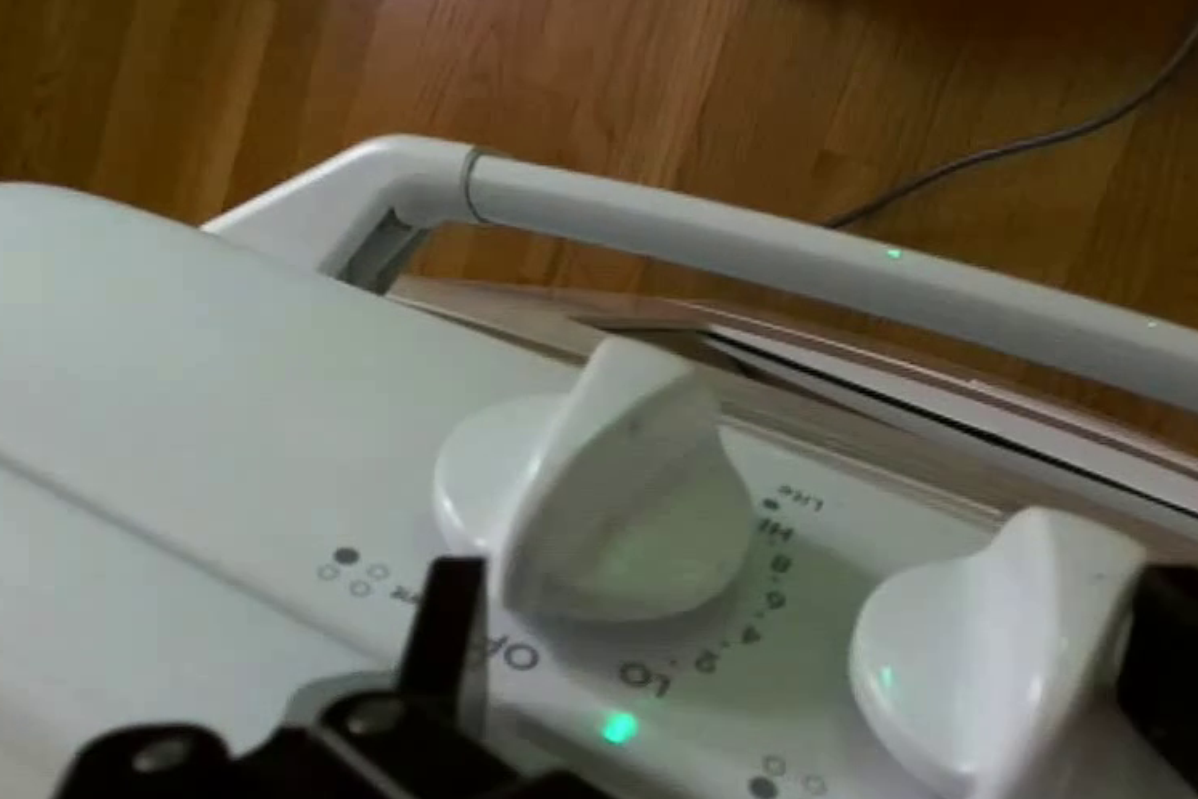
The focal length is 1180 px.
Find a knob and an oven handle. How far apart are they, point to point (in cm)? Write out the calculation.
Knob: at (991, 628), depth ≈ 15.9 cm
Oven handle: at (350, 215), depth ≈ 29.9 cm
Offset across the image ≈ 14.3 cm
Depth offset = 29.9 - 15.9 = 14.0 cm
Straight-line distance = √(offset across the image² + depth offset²) = √(14.3² + 14.0²) = 20.0 cm
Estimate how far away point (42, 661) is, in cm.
16.2
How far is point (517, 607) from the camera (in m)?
0.169
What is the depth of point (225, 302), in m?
0.237
